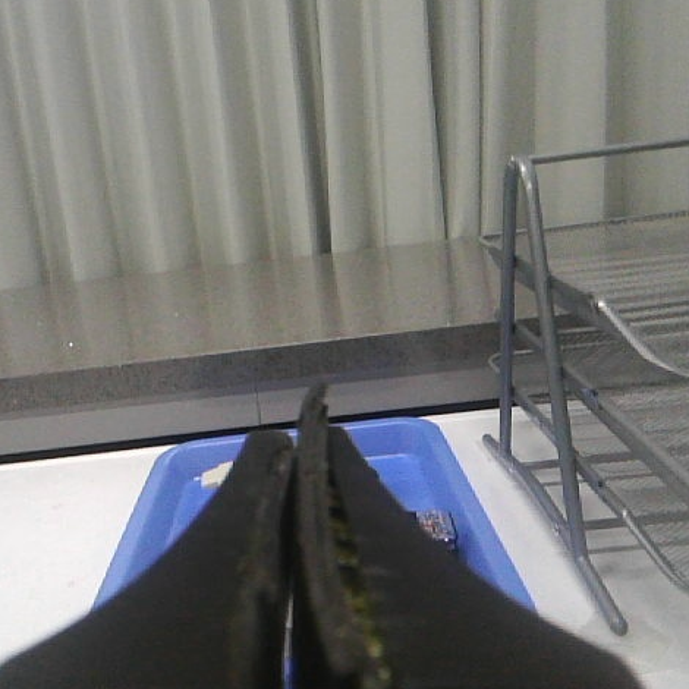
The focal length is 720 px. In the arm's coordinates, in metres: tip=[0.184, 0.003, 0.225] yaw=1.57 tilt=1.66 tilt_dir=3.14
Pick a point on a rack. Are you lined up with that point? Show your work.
Rack: at (672, 466)
Going straight down, the gripper lands: below the picture
Offset right in the picture ≈ 0.175 m
Offset up in the picture ≈ 0.204 m
Picture right, in the arm's axes = (cos(yaw), sin(yaw)) = (cos(1.57), sin(1.57)) = (0.001, 1.000)
Picture up, in the arm's axes = (-sin(yaw), cos(yaw)) = (-1.000, 0.001)
Move = offset right × picture right + offset up × picture up = 0.175 × (0.001, 1.000) + 0.204 × (-1.000, 0.001) = (-0.204, 0.175) m
Goal = tip + move = (0.184, 0.003) + (-0.204, 0.175) = (-0.020, 0.178) m
Distance to move = √((-0.204)² + 0.175²) = 0.269 m
Lined up (within 0.02 m)? 0.269 ≥ 0.02, so no
